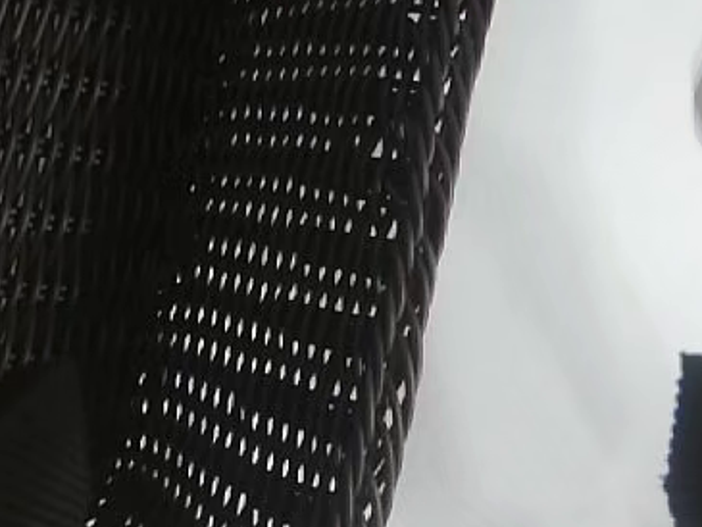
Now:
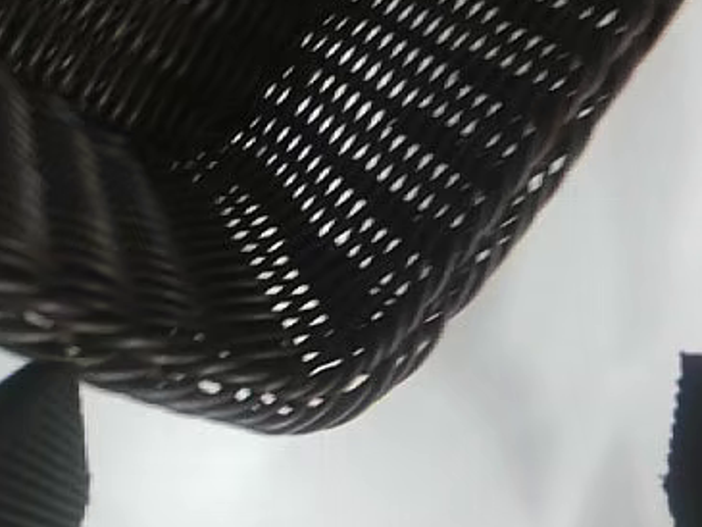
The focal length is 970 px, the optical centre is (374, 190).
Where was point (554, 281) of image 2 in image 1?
[508, 415]
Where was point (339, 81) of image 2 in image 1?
[188, 372]
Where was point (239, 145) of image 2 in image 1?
[122, 470]
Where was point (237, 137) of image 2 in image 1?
[118, 460]
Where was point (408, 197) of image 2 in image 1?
[283, 475]
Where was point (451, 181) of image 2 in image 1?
[313, 447]
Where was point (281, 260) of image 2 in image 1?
out of view
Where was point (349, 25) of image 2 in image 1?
[179, 312]
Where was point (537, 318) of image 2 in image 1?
[507, 456]
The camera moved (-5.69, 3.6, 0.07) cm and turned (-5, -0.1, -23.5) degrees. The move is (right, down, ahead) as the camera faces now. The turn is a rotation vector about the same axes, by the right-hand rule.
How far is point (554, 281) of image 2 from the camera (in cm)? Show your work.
Match in image 1: (508, 415)
Lens distortion: small
Without the rotation = (508, 415) rotated by (5, 0.1, 23.5) degrees = (425, 364)
Parallax in x = 425 - 554 = -129 px
Pixels from centre = 425 - 374 = 51 px
Depth = (focal length * move right - pixels from centre * move ahead) / parallax = (970 * (-5.69) - 51 * 0.07) / (-129) = (-5519.3 - 3.57) / (-129) = -5522.87 / (-129) = 42.8 cm
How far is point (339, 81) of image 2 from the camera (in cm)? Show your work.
Match in image 1: (188, 372)
Lens distortion: small
Without the rotation = (188, 372) rotated by (5, 0.1, 23.5) degrees = (152, 200)
Parallax in x = 152 - 339 = -187 px
Pixels from centre = 152 - 374 = -222 px
Depth = (focal length * move right - pixels from centre * move ahead) / parallax = (970 * (-5.69) - (-222) * 0.07) / (-187) = (-5519.3 - (-15.54)) / (-187) = -5503.76 / (-187) = 29.4 cm
